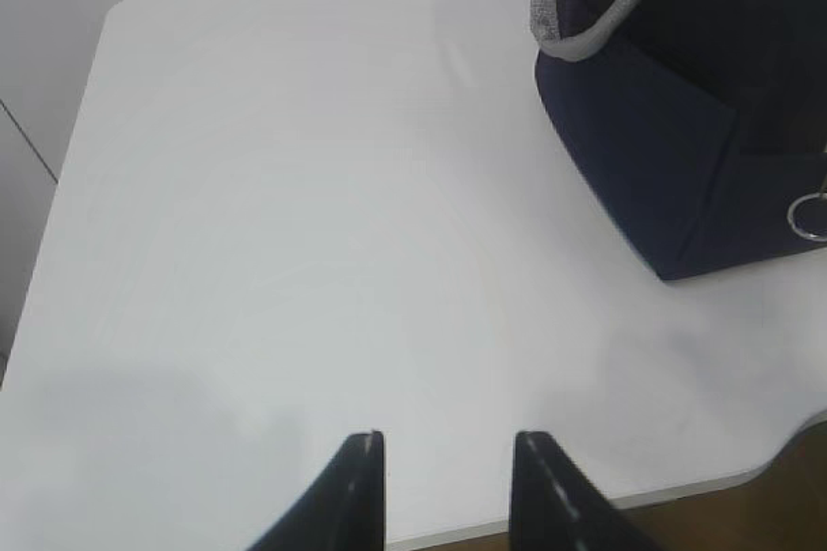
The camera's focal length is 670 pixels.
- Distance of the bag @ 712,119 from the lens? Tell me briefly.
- Approximately 0.319 meters.
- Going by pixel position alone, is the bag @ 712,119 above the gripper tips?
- Yes.
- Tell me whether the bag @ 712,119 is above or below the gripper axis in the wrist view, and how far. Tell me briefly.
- Move 0.043 meters up.
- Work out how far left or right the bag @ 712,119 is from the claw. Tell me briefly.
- Maybe 0.126 meters right.
